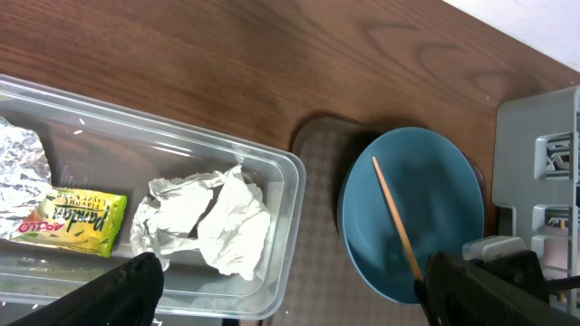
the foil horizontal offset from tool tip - left by 22.8 centimeters
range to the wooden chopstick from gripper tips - 30.6 centimeters
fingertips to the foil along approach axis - 15.0 centimeters
